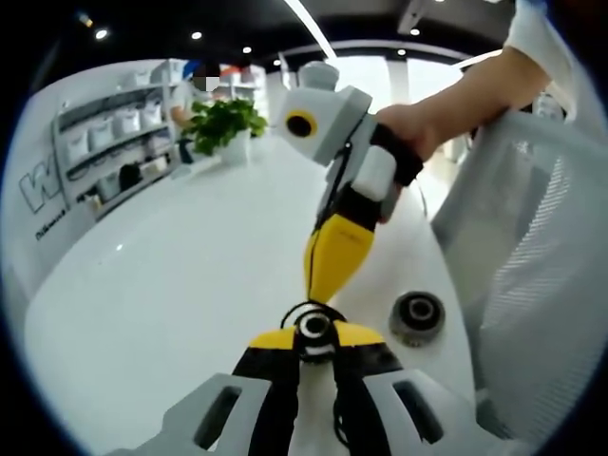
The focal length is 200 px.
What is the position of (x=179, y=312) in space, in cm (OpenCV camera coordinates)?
(-13.2, 7.9, 16.1)

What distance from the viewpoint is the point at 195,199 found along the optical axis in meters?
0.455

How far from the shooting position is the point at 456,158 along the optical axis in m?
3.038

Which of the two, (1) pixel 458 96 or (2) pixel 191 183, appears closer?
(1) pixel 458 96

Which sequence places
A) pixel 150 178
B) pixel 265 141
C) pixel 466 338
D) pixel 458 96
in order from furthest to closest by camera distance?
pixel 150 178
pixel 265 141
pixel 458 96
pixel 466 338

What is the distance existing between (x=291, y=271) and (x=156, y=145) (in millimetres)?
2981

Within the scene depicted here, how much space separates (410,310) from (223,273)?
18.8cm

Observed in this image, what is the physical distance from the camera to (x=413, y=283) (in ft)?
0.541

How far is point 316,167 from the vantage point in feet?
1.705

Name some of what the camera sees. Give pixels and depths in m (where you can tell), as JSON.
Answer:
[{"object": "small metal wheel", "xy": [313, 326], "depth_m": 0.123}, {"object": "rubber ring", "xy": [293, 312]}]

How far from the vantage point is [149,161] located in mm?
1965

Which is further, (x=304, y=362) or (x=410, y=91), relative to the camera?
(x=410, y=91)

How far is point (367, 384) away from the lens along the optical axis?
5.2cm

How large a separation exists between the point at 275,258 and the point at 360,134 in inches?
6.03

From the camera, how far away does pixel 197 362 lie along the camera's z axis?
0.118 m

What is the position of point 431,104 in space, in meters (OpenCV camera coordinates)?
(0.125, -0.133, 0.149)

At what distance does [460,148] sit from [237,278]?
4.394m

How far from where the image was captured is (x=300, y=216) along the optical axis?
297mm
